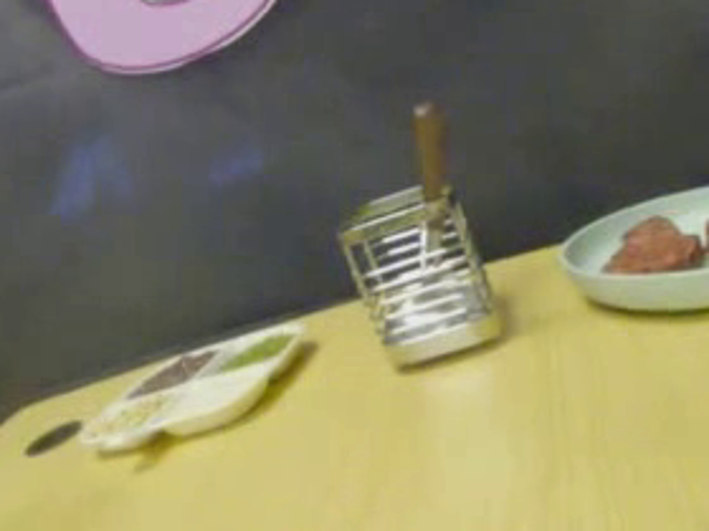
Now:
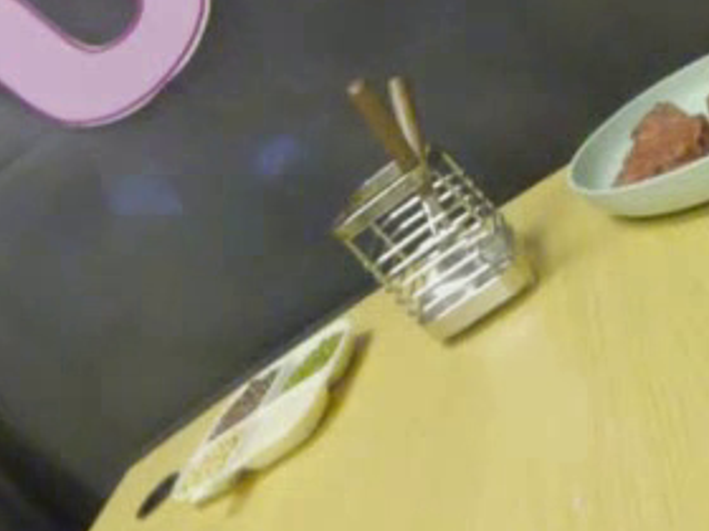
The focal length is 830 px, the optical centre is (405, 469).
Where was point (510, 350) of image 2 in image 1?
[463, 389]
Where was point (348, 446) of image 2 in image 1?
[278, 436]
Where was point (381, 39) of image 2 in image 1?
[414, 80]
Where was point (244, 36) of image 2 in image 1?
[293, 36]
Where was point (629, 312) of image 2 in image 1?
[589, 381]
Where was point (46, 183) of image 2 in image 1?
[49, 112]
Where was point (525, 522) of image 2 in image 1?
out of view
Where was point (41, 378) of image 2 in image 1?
out of view
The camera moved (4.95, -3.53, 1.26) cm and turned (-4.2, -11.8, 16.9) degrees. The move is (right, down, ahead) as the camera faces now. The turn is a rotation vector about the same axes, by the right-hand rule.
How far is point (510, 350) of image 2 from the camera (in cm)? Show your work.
Same point in image 1: (463, 389)
Lens distortion: too large to triangulate
Estimated depth ≈ 44.1 cm
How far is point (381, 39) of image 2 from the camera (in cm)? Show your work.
Same point in image 1: (414, 80)
Lens distortion: too large to triangulate
Estimated depth ≈ 68.7 cm
